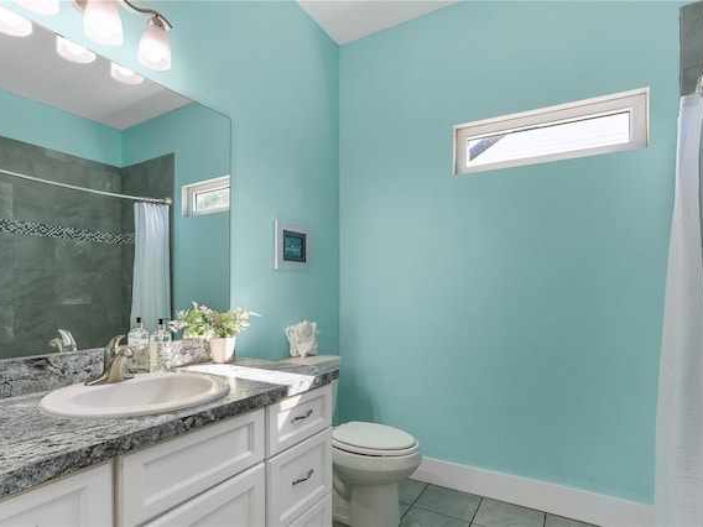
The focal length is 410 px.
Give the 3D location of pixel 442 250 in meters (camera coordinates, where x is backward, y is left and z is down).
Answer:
(-2.42, -0.53, -0.08)

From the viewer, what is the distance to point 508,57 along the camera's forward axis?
2284 mm

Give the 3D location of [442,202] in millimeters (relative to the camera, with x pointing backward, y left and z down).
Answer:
(-2434, -536, -362)

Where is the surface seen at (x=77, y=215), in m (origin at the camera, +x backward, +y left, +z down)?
(-1.34, 0.92, -0.16)

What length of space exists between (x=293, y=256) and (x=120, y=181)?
1.05 meters

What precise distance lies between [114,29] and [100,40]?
84mm

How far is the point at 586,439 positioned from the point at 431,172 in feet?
5.34

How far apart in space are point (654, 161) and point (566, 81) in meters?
0.59

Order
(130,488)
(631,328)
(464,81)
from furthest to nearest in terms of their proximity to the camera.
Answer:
(464,81)
(631,328)
(130,488)

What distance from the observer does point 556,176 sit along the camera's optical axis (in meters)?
2.15

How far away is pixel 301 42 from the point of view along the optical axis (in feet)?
8.09

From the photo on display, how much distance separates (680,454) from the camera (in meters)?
1.56

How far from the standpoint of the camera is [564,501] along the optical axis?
2.08 metres

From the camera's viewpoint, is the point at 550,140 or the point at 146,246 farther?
the point at 550,140

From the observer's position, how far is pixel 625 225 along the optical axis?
2.00 m

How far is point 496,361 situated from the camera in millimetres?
2272

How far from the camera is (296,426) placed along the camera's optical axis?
139cm

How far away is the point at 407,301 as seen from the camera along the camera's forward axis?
2.53m

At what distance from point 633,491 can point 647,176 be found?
1.48m

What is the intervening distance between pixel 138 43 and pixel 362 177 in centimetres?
150

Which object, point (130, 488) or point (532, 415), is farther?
point (532, 415)

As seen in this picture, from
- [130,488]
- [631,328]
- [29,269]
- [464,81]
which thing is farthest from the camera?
[464,81]

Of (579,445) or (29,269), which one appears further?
(579,445)
